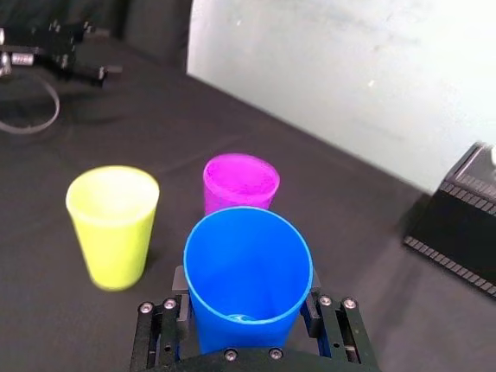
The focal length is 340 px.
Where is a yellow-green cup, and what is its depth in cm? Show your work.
Location: (111, 200)
Opposite edges: (95, 283), (118, 166)
Size in pixels = sqrt((118 - 95)^2 + (283 - 166)^2) = 119 px
Physical size: about 9.5 cm
Distance = focal length * physical size / size in pixels = 340 * 9.5 / 119 = 27.1 cm
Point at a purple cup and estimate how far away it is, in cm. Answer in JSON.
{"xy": [238, 178], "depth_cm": 32.4}
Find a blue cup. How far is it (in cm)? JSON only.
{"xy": [247, 259], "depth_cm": 18.7}
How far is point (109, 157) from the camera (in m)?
0.425
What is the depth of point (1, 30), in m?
0.384
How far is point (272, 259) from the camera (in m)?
0.180
